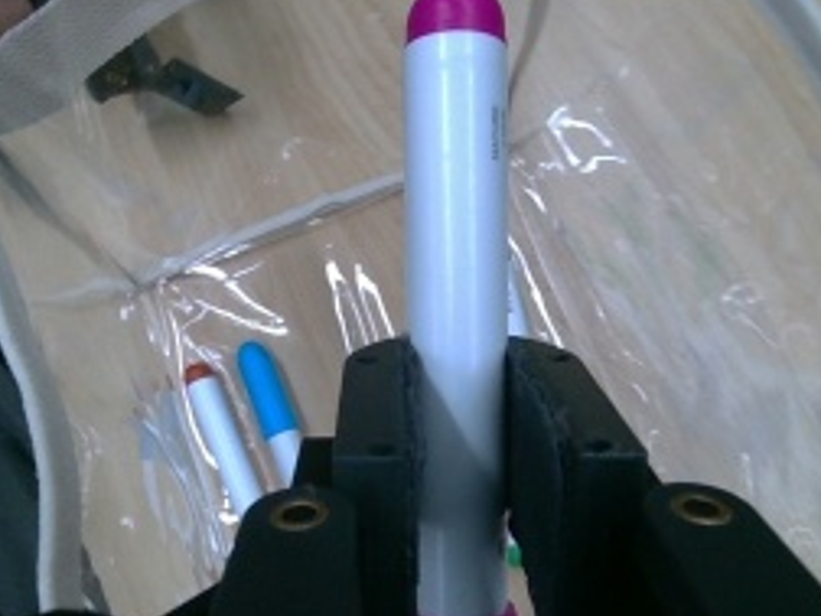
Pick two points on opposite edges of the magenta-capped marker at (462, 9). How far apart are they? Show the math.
Real size ≈ 1.4 cm
Opposite edges: (412, 9), (500, 9)
Size in the image = 500 - 412 = 88 px
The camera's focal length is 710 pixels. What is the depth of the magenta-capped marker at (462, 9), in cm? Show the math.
Distance from the camera = focal length * real size / size in the image = 710 * 1.4 / 88 = 11.3 cm
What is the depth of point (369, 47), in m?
0.38
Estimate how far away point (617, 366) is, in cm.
33.9
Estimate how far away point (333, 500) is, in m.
0.07
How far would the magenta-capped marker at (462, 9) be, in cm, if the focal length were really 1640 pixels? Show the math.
Distance from the camera = focal length * real size / size in the image = 1640 * 1.4 / 88 = 26.1 cm
